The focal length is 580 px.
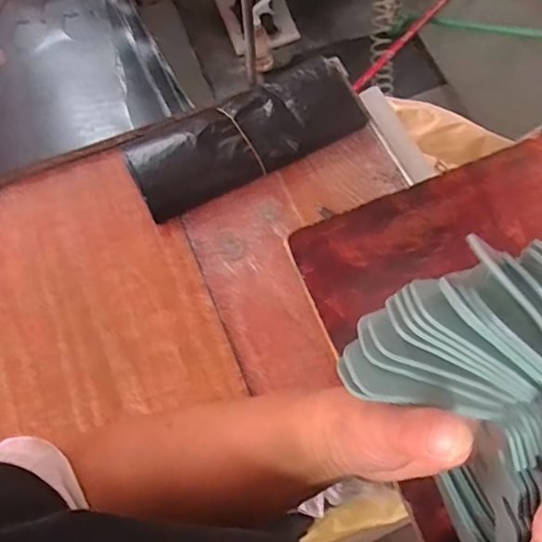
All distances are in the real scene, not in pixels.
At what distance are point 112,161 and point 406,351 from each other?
643mm

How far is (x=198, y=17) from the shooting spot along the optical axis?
1.954 m

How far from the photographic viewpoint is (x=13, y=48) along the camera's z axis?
1392 millimetres

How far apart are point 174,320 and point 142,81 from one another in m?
0.850

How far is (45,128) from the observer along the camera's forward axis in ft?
4.395

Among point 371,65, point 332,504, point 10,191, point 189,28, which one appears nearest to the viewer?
point 10,191

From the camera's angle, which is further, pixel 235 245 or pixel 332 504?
pixel 332 504

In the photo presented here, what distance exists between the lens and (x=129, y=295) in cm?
68.2

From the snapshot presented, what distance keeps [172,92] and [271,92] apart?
0.707 m

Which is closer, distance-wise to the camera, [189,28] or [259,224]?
[259,224]

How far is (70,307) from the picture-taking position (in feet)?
2.249

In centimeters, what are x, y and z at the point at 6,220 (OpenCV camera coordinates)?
(-34.6, -6.6, 75.2)

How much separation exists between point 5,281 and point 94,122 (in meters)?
0.755

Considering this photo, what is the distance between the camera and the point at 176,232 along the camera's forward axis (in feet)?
2.347

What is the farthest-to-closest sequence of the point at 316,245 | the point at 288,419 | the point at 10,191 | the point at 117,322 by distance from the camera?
the point at 10,191 → the point at 117,322 → the point at 316,245 → the point at 288,419

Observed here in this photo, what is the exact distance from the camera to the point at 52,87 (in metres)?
1.359

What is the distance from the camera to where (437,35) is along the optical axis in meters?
1.687

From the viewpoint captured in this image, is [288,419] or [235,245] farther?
[235,245]

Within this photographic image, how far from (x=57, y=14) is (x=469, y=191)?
1303mm

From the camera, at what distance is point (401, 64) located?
164.0 centimetres

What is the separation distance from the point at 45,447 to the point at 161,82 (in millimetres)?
1217

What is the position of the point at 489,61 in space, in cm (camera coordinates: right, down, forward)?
(63.2, -60.6, 166.5)

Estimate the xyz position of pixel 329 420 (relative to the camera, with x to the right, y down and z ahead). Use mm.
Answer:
(27, 70, 268)
